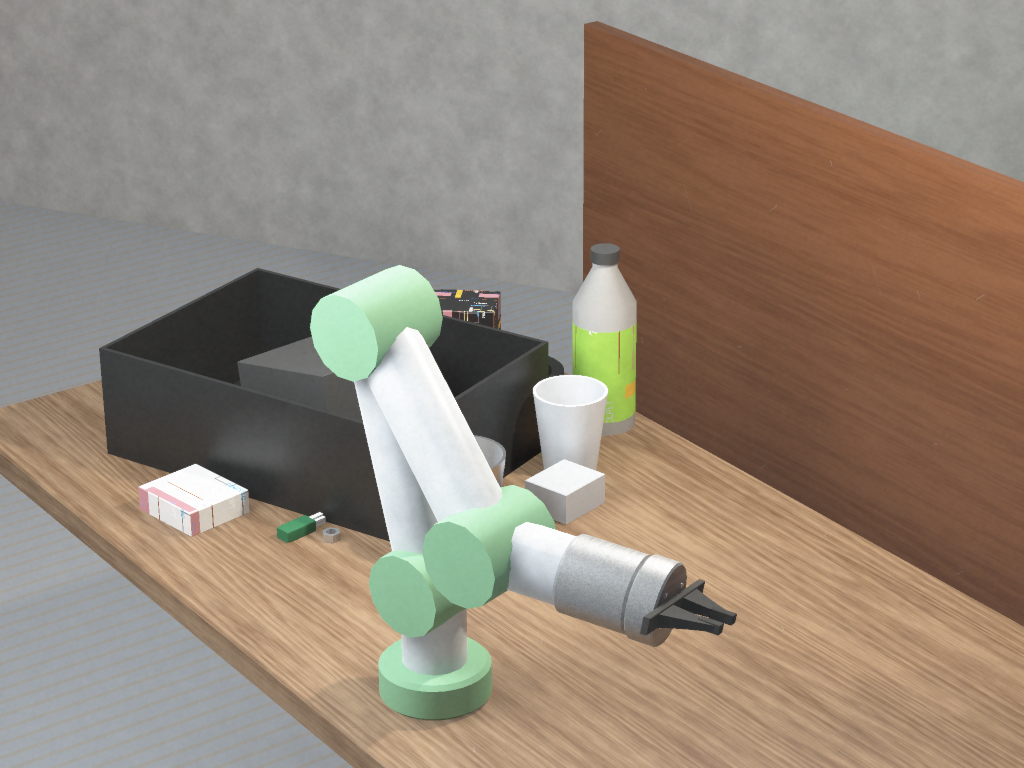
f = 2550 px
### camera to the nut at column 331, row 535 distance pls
around 2.48 m

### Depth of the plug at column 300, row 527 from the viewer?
around 2.48 m

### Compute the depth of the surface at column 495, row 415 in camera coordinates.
around 2.56 m

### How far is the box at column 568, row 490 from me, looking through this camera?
around 2.51 m

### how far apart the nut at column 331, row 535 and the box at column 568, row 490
around 0.24 m

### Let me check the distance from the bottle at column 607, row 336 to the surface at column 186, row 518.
around 0.48 m

